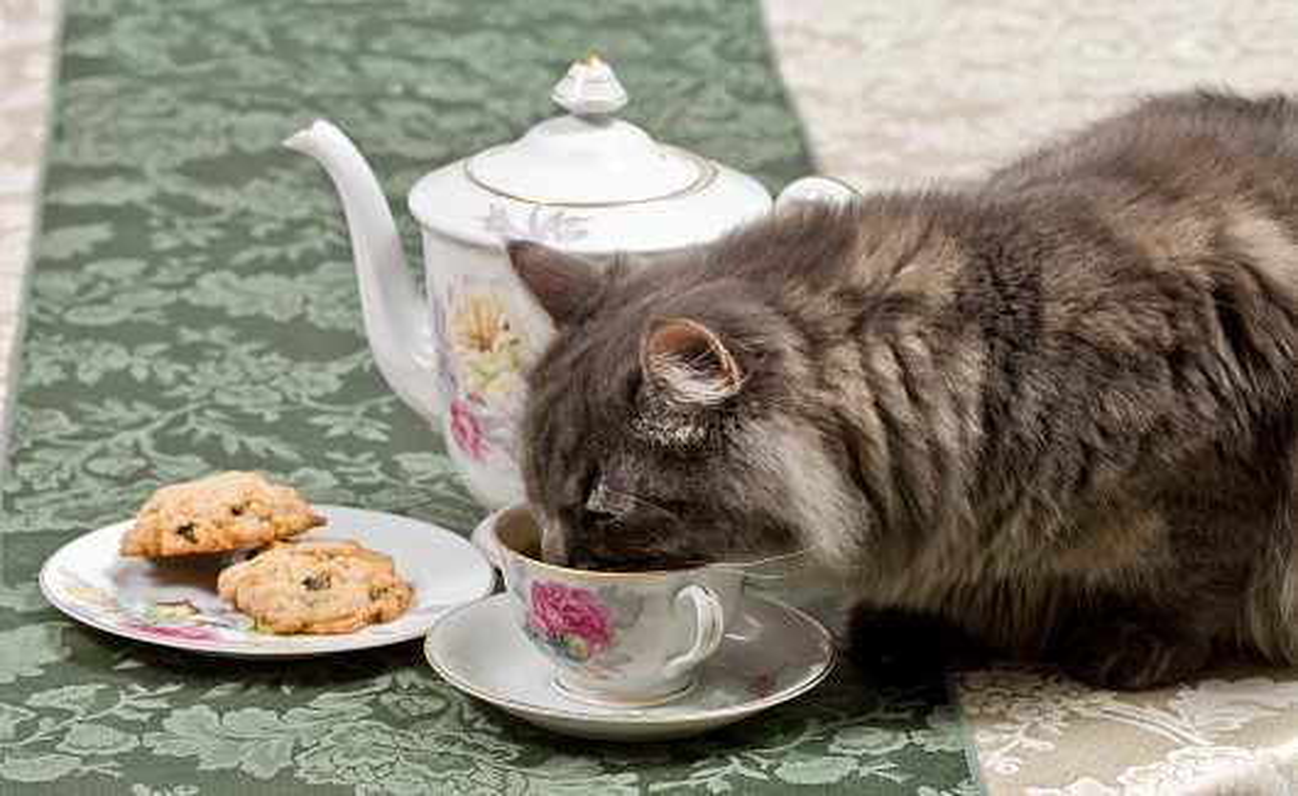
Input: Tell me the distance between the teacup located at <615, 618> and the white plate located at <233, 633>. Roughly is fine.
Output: Looks like 6 inches.
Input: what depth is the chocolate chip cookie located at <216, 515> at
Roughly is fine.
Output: Estimated at 42 inches.
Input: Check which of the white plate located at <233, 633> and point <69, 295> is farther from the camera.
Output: Point <69, 295> is further.
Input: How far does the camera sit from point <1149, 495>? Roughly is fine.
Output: About 40 inches.
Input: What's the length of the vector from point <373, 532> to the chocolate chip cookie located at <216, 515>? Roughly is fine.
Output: Estimated: 3 inches.
